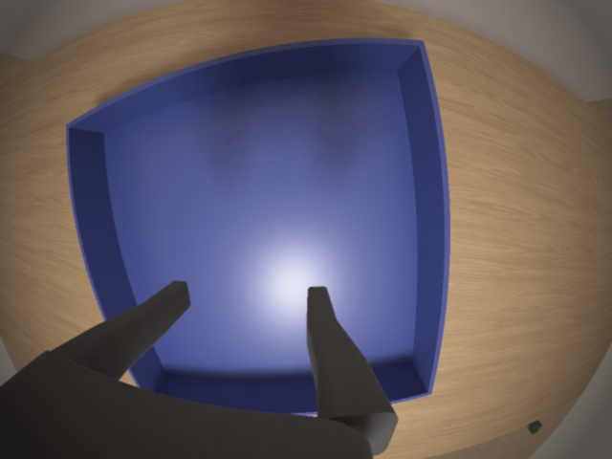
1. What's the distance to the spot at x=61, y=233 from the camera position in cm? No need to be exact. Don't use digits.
Twenty-three centimetres
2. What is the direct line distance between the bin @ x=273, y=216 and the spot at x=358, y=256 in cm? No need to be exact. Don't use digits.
Eight centimetres
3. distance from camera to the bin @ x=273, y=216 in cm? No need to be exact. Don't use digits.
Twenty-two centimetres
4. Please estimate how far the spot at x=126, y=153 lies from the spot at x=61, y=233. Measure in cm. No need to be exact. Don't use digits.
Seventeen centimetres
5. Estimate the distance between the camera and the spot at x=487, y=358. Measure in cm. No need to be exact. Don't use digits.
Twenty-six centimetres
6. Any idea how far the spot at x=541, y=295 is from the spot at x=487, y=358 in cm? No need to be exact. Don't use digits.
Twelve centimetres
